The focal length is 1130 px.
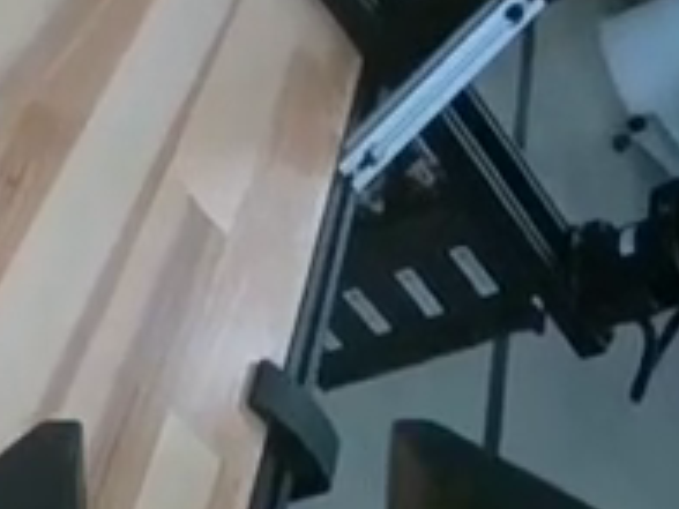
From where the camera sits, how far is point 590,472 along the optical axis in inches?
123.53

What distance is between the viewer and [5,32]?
421mm

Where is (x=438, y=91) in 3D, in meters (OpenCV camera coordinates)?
(0.052, -0.091, 0.646)

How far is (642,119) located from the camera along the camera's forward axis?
4.89 metres

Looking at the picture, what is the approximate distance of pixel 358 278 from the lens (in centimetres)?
80.6

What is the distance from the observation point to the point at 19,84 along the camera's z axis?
41.7 centimetres

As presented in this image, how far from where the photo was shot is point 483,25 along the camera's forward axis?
648 mm

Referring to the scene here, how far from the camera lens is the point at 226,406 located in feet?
1.51

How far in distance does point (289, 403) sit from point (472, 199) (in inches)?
12.37

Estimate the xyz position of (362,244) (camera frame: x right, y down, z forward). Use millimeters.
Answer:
(12, -7, 788)

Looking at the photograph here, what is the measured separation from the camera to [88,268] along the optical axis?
0.41m

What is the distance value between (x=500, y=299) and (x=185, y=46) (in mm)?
353

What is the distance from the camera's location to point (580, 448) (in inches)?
123.99

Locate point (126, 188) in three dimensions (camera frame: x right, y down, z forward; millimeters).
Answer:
(-88, -27, 454)
